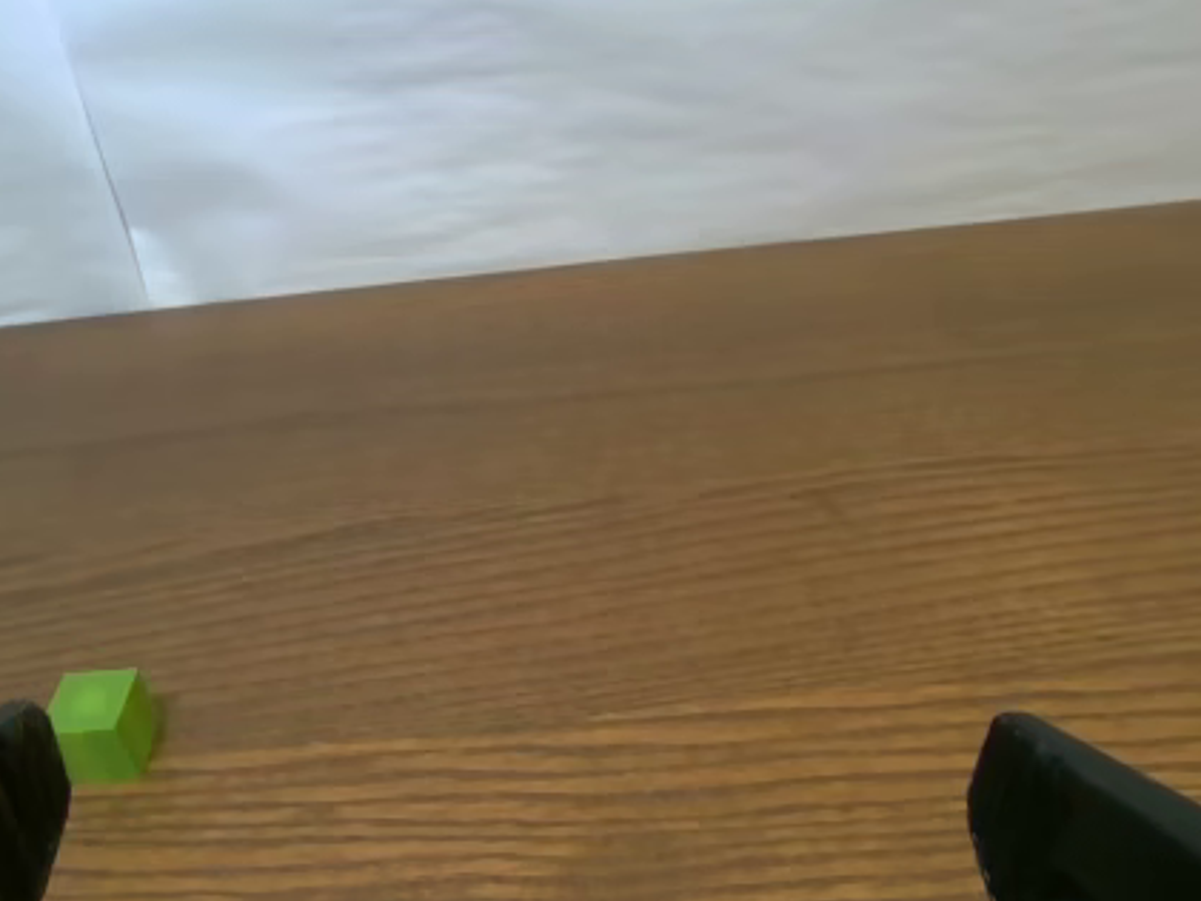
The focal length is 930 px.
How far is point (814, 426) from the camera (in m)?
0.44
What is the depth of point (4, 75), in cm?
54.2
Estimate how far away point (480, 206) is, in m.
0.60
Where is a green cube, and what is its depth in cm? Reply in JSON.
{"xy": [101, 708], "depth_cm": 30.0}
